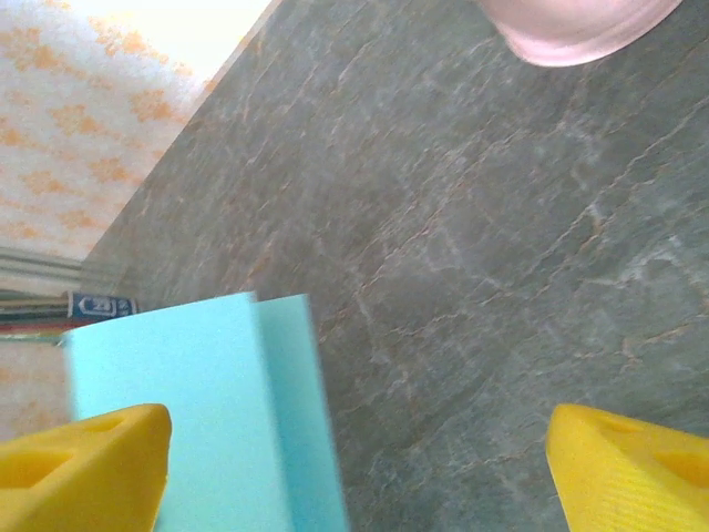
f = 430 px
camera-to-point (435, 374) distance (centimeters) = 22
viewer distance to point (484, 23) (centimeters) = 24
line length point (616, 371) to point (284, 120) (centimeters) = 31
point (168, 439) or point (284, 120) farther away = point (284, 120)
